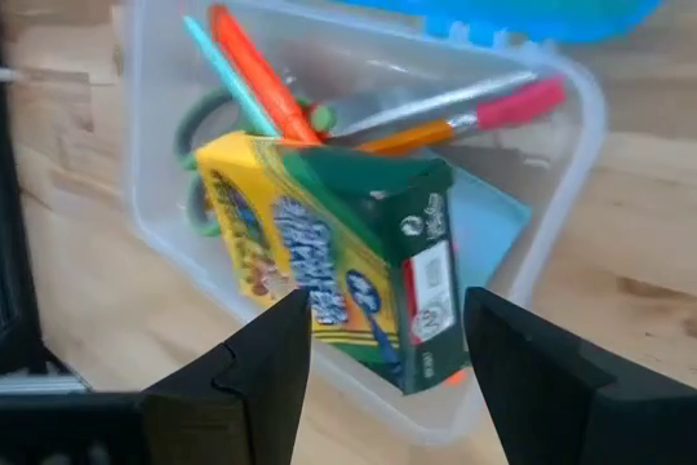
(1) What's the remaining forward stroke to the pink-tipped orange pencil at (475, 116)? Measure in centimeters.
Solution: 6 cm
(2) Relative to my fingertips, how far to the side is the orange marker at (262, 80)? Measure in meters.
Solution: left: 0.05 m
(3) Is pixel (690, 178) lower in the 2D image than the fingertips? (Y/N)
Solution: N
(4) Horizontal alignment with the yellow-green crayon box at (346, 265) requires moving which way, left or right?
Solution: left
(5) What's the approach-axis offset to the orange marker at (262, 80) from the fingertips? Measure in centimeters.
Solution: 8 cm
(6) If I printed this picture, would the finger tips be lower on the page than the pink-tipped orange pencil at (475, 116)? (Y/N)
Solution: Y
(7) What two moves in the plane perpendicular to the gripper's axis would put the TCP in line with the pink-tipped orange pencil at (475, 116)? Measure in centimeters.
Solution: right: 3 cm; up: 4 cm
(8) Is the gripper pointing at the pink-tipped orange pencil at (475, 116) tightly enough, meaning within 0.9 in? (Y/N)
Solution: N
